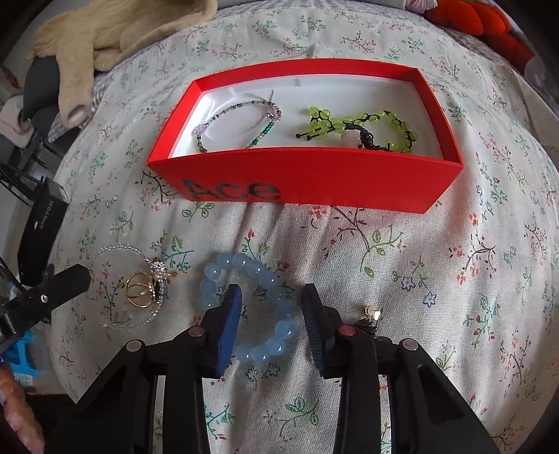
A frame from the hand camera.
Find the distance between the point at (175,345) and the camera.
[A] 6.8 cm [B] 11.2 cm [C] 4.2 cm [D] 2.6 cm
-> A
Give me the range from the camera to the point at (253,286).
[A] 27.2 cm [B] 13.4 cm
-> B
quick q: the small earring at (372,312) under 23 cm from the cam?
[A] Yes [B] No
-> A
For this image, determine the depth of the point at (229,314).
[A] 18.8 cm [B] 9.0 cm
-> B
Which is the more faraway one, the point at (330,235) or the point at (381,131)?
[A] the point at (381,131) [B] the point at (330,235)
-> B
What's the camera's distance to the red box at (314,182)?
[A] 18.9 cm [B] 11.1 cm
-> B
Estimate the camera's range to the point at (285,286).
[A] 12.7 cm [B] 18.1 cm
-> A
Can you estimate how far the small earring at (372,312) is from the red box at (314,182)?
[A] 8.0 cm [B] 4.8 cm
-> A
